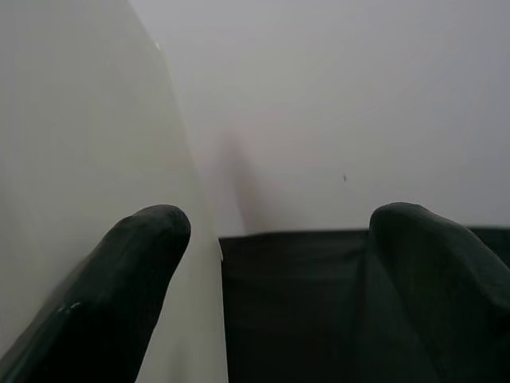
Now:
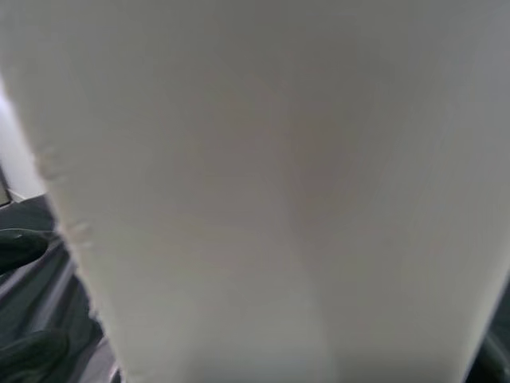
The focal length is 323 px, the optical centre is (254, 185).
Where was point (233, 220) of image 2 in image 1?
out of view
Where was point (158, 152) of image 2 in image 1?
out of view
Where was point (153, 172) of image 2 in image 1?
out of view
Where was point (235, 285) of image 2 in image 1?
out of view
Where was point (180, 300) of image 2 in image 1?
out of view
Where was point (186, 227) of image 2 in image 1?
out of view
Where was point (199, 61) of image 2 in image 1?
out of view
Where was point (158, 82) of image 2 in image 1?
out of view
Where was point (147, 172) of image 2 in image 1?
out of view
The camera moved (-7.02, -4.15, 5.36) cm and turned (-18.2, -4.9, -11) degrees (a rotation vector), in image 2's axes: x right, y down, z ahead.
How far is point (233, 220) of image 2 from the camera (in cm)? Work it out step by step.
Same point in image 1: out of view, so can't triangulate
Depth ≈ 4.9 cm
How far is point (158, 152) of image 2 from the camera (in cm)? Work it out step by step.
Same point in image 1: out of view, so can't triangulate
Depth ≈ 4.5 cm
